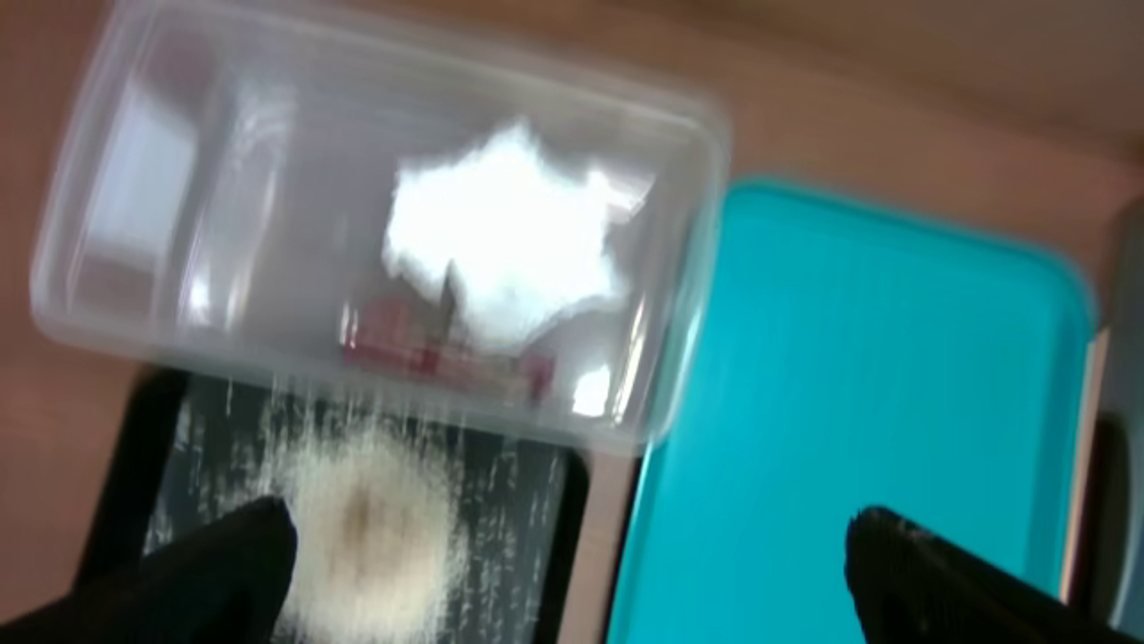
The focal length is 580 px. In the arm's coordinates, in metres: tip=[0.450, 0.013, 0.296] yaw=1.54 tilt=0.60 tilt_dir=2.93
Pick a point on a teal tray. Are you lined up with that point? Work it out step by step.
Teal tray: pixel (887, 372)
Spot straight below the gripper: (516, 434)
Gap right in the image ≈ 0.264 m
Gap up in the image ≈ 0.044 m
Image right, in the arm's axes = (cos(yaw), sin(yaw)) = (cos(1.54), sin(1.54)) = (0.031, 1.000)
Image up, in the arm's axes = (-sin(yaw), cos(yaw)) = (-1.000, 0.031)
Move = gap right * image right + gap up * image up = 0.264 * (0.031, 1.000) + 0.044 * (-1.000, 0.031) = (-0.036, 0.265) m
Goal = tip + move = (0.450, 0.013) + (-0.036, 0.265) = (0.414, 0.278) m
Distance to move = sqrt((-0.036)^2 + 0.265^2) = 0.267 m
Lined up (within 0.02 m)? 0.267 >= 0.02, so no
